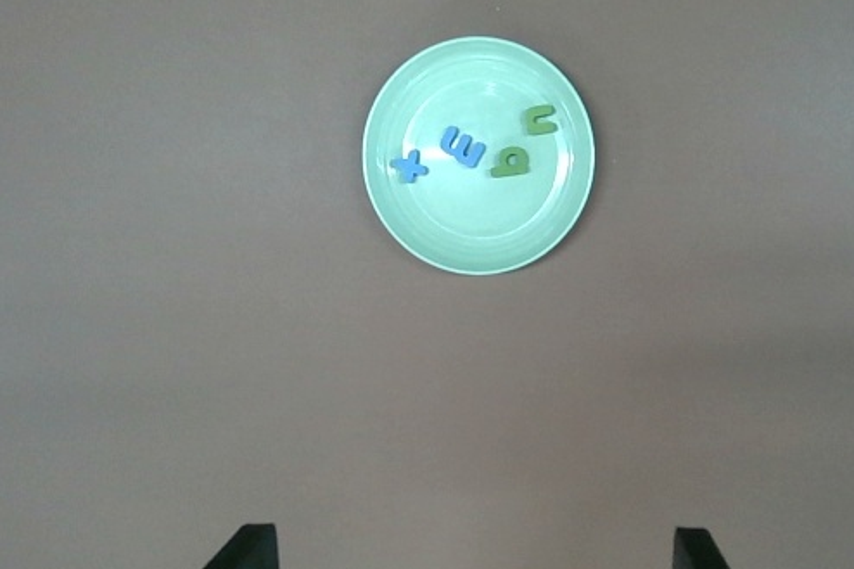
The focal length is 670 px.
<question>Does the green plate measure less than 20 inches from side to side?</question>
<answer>Yes.</answer>
